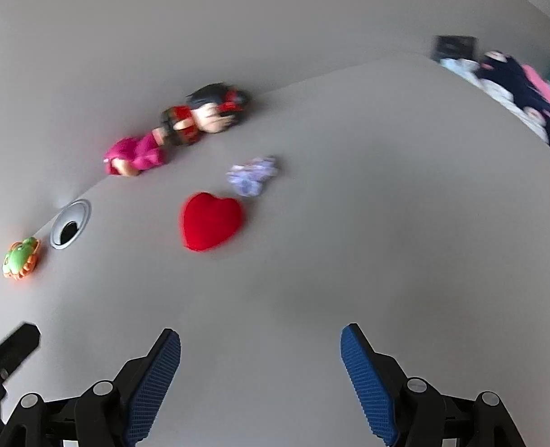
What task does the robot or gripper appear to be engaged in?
Possibly picking up small objects
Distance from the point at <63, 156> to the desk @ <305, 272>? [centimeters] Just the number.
28.3
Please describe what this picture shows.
An open two-fingered gripper is positioned over a plain grey surface on which several small, colourful objects are scattered, with patterned fabric visible at the upper right.
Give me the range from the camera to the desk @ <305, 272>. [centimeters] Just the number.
18.5
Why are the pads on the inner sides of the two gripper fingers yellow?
They are blue, not yellow.
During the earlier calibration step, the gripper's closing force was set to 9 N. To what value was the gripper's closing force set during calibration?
The gripper's closing force was set to 9 N.
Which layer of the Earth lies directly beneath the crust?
The mantle lies directly beneath the Earth's crust.
